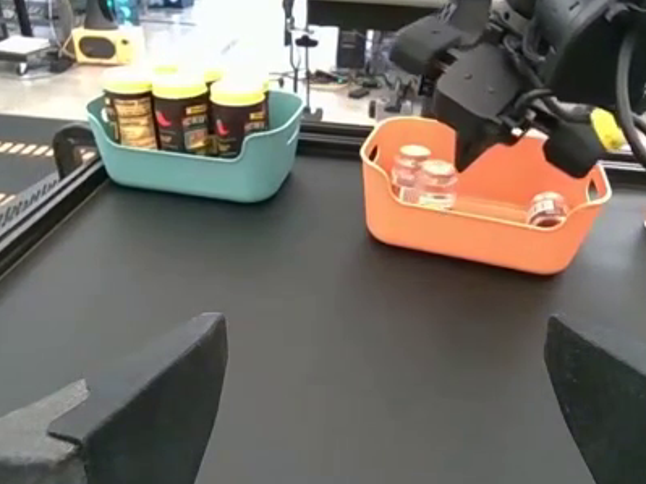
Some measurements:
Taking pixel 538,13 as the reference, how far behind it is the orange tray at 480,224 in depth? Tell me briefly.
11.9 centimeters farther.

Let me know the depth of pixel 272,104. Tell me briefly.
Close to 57.5 centimeters.

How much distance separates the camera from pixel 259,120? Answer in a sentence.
The camera is 51.8 centimeters from pixel 259,120.

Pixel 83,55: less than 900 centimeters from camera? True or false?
true

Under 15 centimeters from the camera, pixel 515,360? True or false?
false

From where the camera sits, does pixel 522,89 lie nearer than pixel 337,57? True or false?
true

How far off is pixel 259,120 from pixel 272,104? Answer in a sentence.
It's about 6.5 centimeters.

